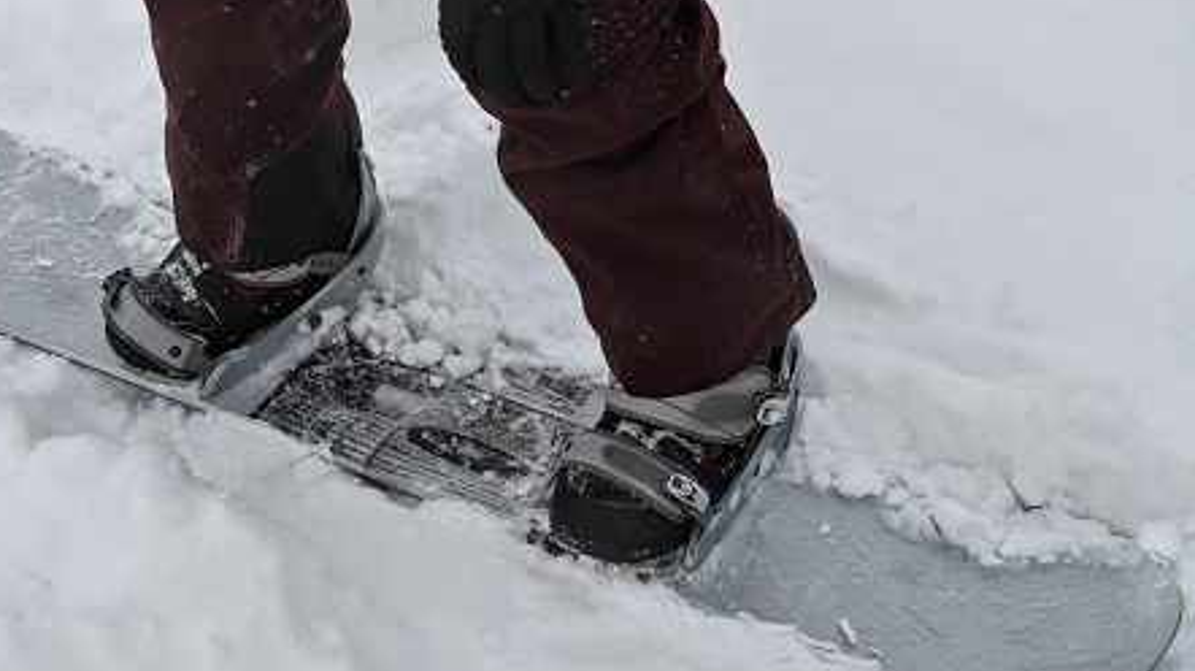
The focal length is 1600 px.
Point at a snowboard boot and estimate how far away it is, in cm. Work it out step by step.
Location: (269, 252)
Edges: (128, 363), (363, 163)
Apparent span = √((363 - 128)² + (363 - 163)²) = 309 px
Real span ≈ 32.1 cm
Distance from the camera = focal length × real span / apparent span = 1600 × 32.1 / 309 = 166.2 cm
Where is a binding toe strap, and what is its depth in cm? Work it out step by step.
Location: (639, 474)
Edges: (574, 439), (709, 512)
Apparent span = √((709 - 574)² + (512 - 439)²) = 153 px
Real span ≈ 14.1 cm
Distance from the camera = focal length × real span / apparent span = 1600 × 14.1 / 153 = 147.5 cm
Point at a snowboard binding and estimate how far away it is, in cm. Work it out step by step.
Location: (236, 307)
Edges: (117, 353), (379, 250)
Apparent span = √((379 - 117)² + (353 - 250)²) = 282 px
Real span ≈ 29.3 cm
Distance from the camera = focal length × real span / apparent span = 1600 × 29.3 / 282 = 166.2 cm
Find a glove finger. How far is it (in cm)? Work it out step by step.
Location: (533, 58)
Edges: (523, 14), (544, 101)
Apparent span = √((544 - 523)² + (101 - 14)²) = 89 px
Real span ≈ 7.1 cm
Distance from the camera = focal length × real span / apparent span = 1600 × 7.1 / 89 = 127.6 cm
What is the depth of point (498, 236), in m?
1.864
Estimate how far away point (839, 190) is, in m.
1.886
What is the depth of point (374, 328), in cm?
173.6
